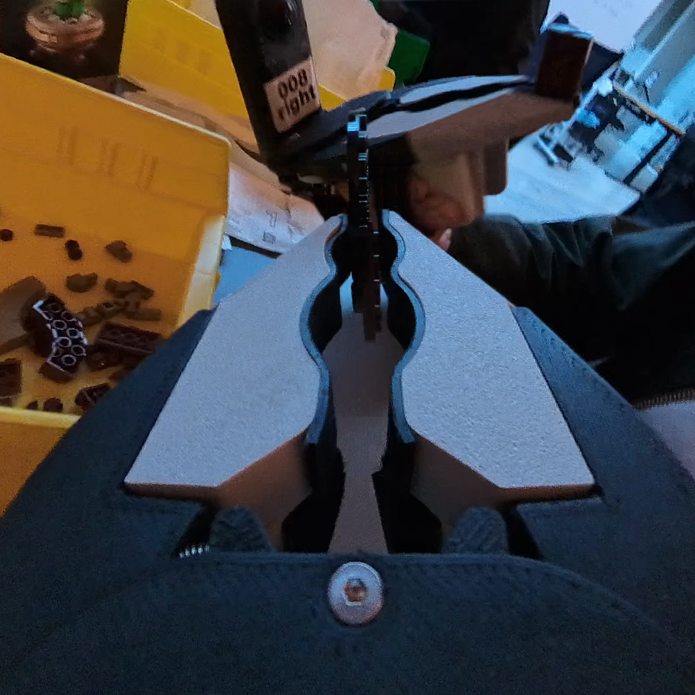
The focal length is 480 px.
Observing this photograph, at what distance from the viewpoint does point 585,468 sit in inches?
2.70

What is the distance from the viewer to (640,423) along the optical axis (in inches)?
2.90

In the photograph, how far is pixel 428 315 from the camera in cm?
9.3

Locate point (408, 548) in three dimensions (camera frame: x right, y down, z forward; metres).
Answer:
(0.036, 0.109, 0.294)

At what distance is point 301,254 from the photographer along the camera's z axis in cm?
11.1

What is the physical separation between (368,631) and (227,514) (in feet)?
0.074

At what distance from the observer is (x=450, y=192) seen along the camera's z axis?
8.42 inches

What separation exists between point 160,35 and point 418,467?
0.517 metres

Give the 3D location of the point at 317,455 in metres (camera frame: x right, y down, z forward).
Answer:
(-0.004, 0.015, 0.076)

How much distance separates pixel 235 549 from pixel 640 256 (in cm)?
46.9

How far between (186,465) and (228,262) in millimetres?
327

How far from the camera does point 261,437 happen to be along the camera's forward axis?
0.075 meters

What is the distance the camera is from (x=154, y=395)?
3.22 inches

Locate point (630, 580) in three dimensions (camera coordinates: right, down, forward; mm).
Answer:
(33, 26, 59)

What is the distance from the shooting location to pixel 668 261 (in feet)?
1.302

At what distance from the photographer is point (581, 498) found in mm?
66
